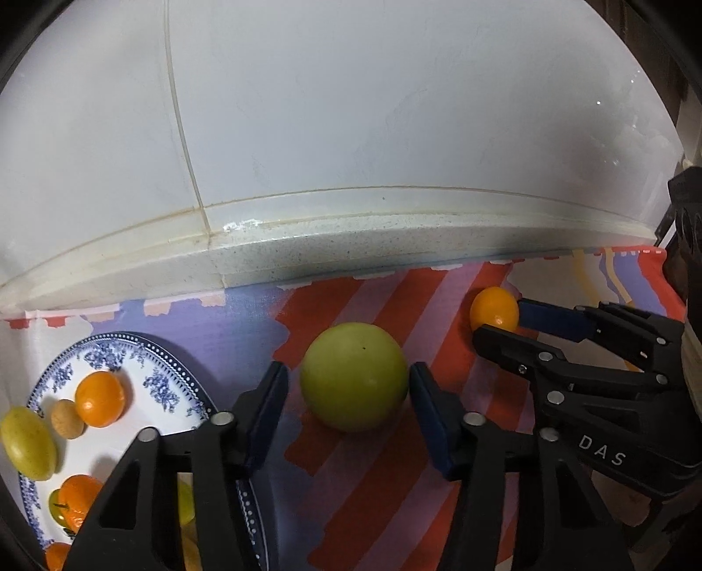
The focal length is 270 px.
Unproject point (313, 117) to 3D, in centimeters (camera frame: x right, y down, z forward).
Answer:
(-1.6, -8.5, 10.5)

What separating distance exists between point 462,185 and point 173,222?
0.586 feet

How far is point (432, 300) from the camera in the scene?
0.17 m

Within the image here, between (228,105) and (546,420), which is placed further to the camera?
(228,105)

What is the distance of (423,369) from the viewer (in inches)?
4.28

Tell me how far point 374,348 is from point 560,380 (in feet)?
0.26

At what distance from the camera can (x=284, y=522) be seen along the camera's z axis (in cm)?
8.9

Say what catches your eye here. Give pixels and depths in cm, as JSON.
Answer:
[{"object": "blue-and-white plate", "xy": [171, 386], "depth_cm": 11.5}, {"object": "big green round fruit", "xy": [352, 374], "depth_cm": 9.7}, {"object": "white tiled wall", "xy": [351, 109], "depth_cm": 10.5}, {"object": "speckled ledge", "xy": [351, 246], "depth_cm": 15.5}]

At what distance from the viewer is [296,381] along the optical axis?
0.14m

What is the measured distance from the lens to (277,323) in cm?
15.3

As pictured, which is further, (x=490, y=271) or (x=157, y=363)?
(x=490, y=271)

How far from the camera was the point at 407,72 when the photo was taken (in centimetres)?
9.2

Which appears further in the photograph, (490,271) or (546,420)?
(490,271)

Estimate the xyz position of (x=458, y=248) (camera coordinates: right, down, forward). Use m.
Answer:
(0.077, -0.035, 0.173)

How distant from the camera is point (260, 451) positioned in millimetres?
74

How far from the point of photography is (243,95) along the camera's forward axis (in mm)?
88

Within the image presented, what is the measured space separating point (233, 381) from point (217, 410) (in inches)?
0.89

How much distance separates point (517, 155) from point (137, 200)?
0.24m
